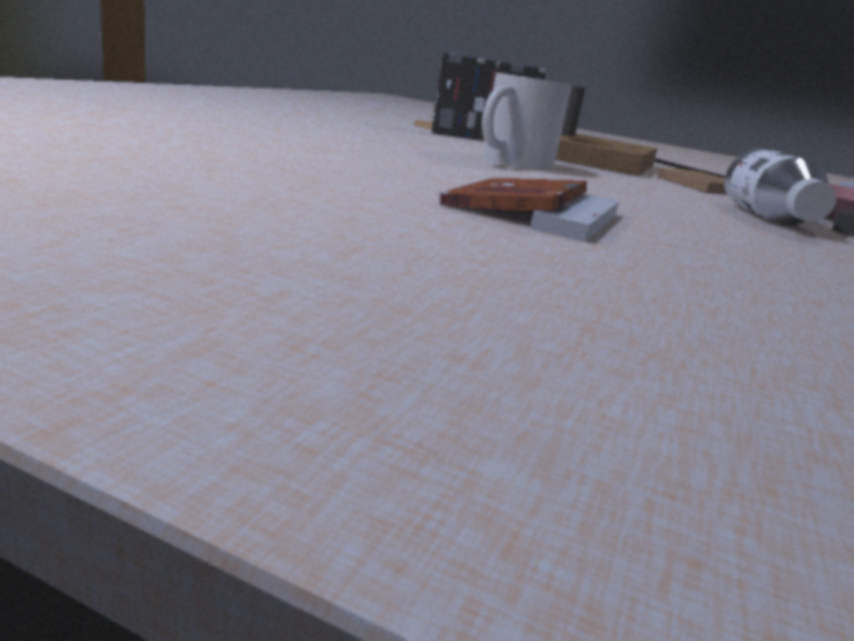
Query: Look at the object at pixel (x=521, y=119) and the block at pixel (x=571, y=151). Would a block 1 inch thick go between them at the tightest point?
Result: Yes.
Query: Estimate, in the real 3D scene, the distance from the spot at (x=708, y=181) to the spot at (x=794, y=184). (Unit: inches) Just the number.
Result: 6
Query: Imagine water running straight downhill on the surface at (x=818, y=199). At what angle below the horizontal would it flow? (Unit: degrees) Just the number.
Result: 90
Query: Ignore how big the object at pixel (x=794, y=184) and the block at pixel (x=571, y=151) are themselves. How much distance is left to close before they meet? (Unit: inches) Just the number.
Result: 4
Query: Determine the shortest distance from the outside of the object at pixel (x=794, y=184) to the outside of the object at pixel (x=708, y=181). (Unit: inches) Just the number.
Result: 2
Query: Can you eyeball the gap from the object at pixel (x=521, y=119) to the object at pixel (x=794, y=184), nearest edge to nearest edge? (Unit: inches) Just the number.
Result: 6
